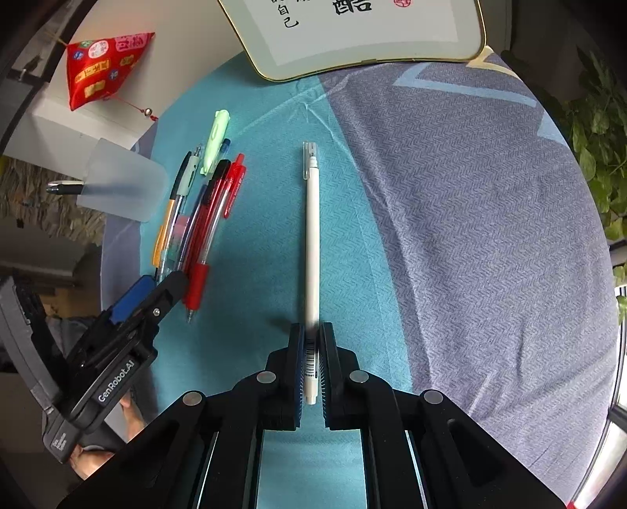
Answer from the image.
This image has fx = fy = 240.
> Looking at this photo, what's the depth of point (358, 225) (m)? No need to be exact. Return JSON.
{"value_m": 0.13}
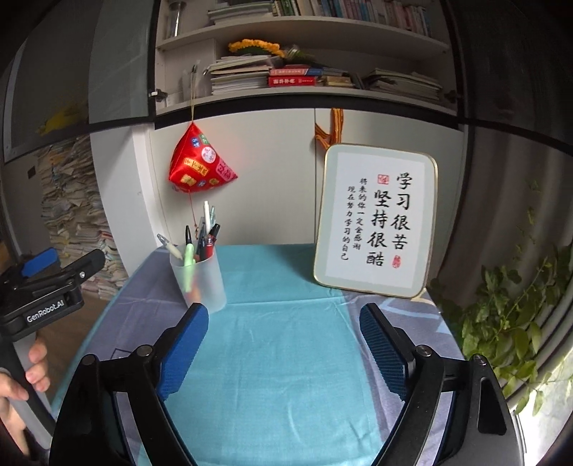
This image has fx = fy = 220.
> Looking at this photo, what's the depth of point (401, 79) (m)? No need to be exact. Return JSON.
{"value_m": 0.53}
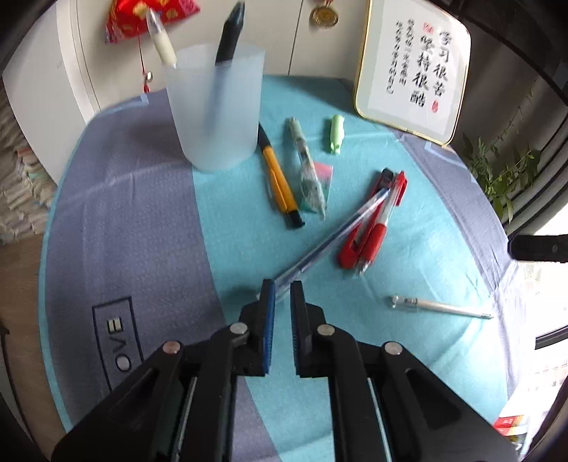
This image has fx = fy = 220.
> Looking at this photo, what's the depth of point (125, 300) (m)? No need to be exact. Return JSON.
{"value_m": 0.11}
